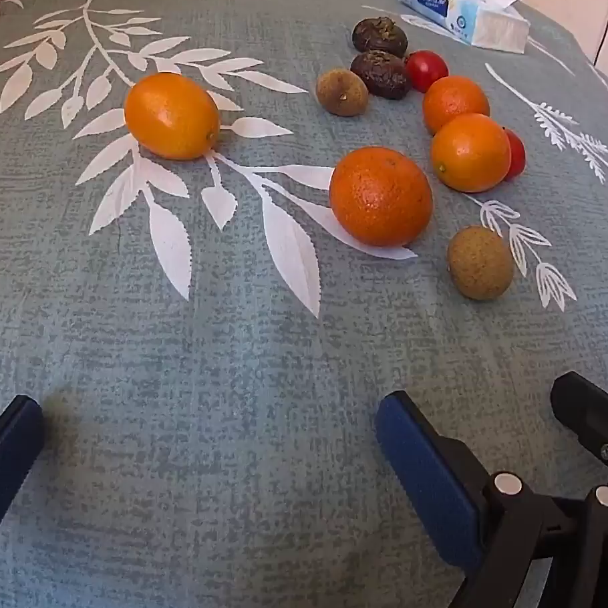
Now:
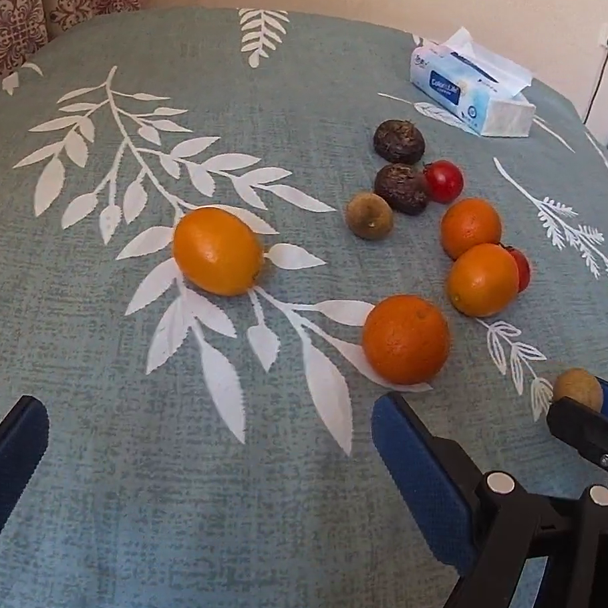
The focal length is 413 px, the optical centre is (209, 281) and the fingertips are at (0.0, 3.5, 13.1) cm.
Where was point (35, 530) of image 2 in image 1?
out of view
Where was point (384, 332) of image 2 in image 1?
[349, 178]
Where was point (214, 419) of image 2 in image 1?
[156, 277]
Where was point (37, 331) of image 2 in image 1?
out of view
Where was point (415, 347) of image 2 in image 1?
[387, 194]
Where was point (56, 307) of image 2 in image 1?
[8, 185]
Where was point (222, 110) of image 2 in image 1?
[195, 16]
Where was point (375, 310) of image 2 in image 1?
[341, 160]
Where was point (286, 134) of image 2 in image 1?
[259, 32]
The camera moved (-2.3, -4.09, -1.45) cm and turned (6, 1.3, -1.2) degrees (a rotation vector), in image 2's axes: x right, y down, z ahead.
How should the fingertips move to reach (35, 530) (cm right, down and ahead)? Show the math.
Same point in image 1: out of view, so can't triangulate
Depth: about 11.8 cm
Right of the camera: about -6.2 cm
Down from the camera: about 8.9 cm
From the fingertips = (right, down, depth) - fingertips = (-6.2, 8.9, 11.8) - (0.0, 3.5, 13.1) = (-6.2, 5.4, -1.3) cm
Between the fingers? no
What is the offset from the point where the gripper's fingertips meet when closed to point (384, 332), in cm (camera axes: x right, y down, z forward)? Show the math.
Same point in image 1: (349, 178)
Lens distortion: too large to triangulate
Depth: about 15.4 cm
Right of the camera: about 7.0 cm
Down from the camera: about 2.0 cm
From the fingertips = (right, down, depth) - fingertips = (7.0, 2.0, 15.4) - (0.0, 3.5, 13.1) = (7.0, -1.5, 2.3) cm
Between the fingers? no
